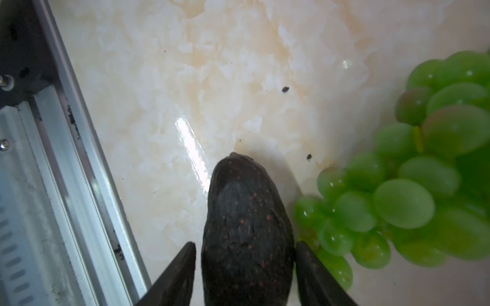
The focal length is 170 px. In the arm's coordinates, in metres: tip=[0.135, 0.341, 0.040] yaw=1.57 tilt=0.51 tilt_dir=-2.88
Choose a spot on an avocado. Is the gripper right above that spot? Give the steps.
Avocado: at (247, 252)
Going straight down, the gripper lands at: (241, 250)
Error right in the image ~ 0.005 m
Error up in the image ~ 0.009 m
Image right, in the arm's axes = (cos(yaw), sin(yaw)) = (cos(1.57), sin(1.57)) = (0.001, 1.000)
Image up, in the arm's axes = (-sin(yaw), cos(yaw)) = (-1.000, 0.001)
Move = error right * image right + error up * image up = 0.005 * (0.001, 1.000) + 0.009 * (-1.000, 0.001) = (-0.009, 0.005) m
New position = tip + move = (0.135, 0.341) + (-0.009, 0.005) = (0.126, 0.346) m
Length of the move = sqrt((-0.009)**2 + 0.005**2) = 0.010 m
Lined up (within 0.02 m)? 0.010 < 0.02, so yes
